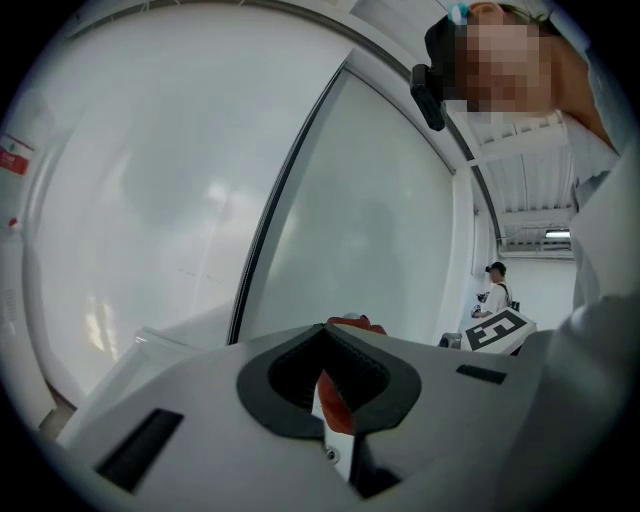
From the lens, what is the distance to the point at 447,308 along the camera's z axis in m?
1.130

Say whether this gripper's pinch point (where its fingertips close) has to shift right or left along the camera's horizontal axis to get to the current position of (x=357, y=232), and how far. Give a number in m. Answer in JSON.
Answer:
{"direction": "right", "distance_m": 0.160}

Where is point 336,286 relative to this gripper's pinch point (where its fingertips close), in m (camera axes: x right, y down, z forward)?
(0.058, 0.081, 0.523)

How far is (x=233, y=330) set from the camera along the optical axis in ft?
1.448

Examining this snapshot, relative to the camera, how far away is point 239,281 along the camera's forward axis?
34.6 cm

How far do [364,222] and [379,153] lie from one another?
46.8 cm

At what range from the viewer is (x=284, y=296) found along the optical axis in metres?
0.543

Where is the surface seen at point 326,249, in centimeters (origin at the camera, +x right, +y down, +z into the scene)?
(2.2, -2.3, 61.2)

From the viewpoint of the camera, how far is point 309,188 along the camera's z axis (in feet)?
1.907

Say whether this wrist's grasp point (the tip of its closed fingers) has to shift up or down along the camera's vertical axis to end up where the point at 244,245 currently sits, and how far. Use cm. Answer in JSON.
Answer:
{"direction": "up", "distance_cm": 7.7}

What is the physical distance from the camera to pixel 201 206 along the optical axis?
0.303 meters

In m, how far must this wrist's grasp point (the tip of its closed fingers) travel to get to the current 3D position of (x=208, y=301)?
0.353

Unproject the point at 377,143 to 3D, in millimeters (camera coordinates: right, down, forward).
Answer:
(340, -675, 756)

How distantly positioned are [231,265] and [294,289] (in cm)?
27.2

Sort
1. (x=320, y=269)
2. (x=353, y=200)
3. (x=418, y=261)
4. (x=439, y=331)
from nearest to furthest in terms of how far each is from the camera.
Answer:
(x=320, y=269) → (x=353, y=200) → (x=418, y=261) → (x=439, y=331)

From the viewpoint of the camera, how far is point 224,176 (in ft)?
1.055

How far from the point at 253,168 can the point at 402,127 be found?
1268 mm

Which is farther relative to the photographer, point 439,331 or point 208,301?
point 439,331

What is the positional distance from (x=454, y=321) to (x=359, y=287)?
1207mm

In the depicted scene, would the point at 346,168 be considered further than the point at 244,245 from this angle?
Yes

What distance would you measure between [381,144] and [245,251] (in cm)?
97.3

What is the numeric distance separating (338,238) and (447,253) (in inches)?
48.79

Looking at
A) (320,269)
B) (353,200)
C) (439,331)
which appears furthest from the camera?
(439,331)

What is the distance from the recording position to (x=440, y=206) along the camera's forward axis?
1.107 metres

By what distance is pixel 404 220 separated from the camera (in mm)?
843

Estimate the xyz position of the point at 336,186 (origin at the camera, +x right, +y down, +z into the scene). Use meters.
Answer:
(0.068, -0.305, 0.632)

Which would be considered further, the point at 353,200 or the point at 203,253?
the point at 353,200
